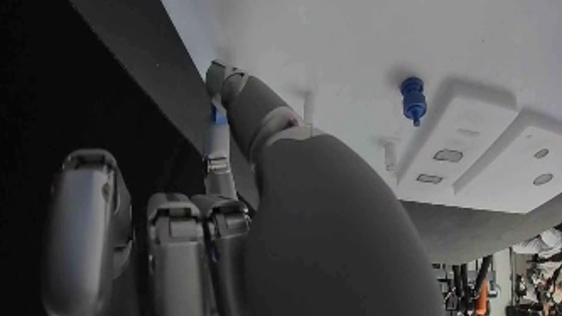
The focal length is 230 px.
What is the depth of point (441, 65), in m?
0.095
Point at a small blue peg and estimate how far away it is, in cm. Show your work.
Position in the image: (412, 97)
Endpoints: (411, 76), (417, 125)
Size in pixels = √((417 − 411)² + (125 − 76)²) = 49 px
Real size ≈ 2.3 cm
Distance = focal length × real size / size in pixels = 230 × 2.3 / 49 = 10.8 cm
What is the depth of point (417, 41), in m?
0.091
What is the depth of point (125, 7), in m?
0.112
